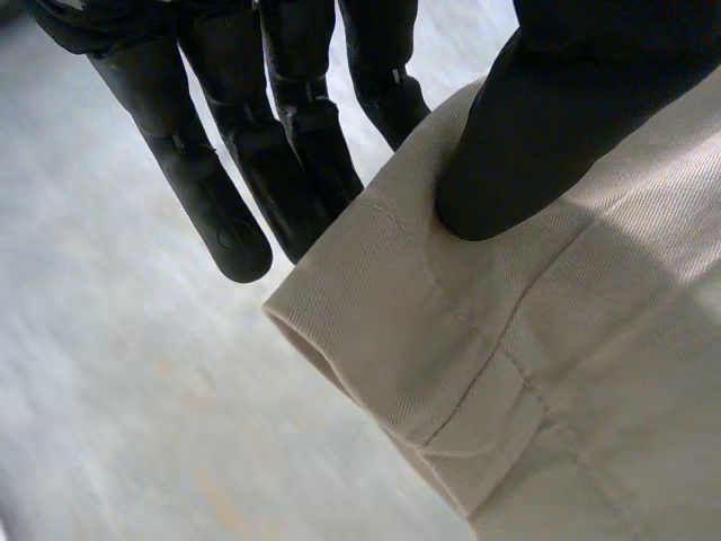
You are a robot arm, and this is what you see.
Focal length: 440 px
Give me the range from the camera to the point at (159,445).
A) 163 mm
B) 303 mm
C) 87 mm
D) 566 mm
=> D
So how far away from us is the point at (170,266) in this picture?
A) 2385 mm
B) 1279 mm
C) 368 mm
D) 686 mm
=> D
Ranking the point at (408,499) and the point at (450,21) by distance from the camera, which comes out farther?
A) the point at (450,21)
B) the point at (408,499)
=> A
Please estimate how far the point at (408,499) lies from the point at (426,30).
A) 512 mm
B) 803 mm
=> B
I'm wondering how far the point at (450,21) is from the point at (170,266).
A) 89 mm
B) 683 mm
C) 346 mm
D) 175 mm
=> B
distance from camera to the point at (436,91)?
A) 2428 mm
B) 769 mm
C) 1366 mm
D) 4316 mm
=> B
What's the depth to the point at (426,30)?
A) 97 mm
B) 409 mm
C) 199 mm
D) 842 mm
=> D
